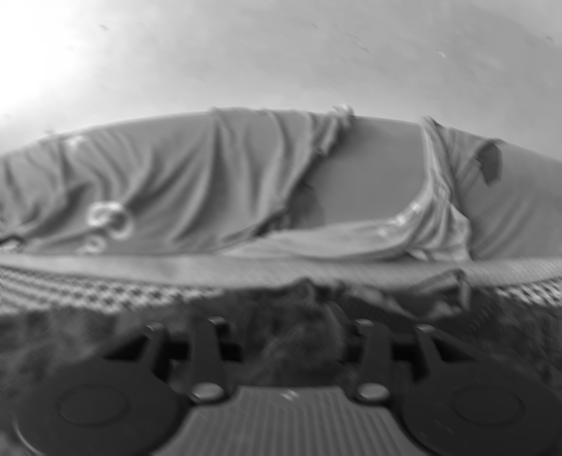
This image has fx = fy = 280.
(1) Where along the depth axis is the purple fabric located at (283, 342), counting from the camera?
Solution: Its depth is about 174 mm.
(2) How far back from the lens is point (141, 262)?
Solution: Around 281 mm.
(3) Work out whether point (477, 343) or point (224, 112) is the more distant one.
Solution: Point (224, 112) is further.
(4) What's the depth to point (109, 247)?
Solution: Around 294 mm.
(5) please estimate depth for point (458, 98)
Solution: Around 324 mm.
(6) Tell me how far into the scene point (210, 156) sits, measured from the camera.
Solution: I'd estimate 281 mm.
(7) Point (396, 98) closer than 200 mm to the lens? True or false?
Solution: false
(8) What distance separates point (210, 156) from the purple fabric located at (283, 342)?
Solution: They're about 199 mm apart.
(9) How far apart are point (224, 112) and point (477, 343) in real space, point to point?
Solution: About 338 mm, straight-line.
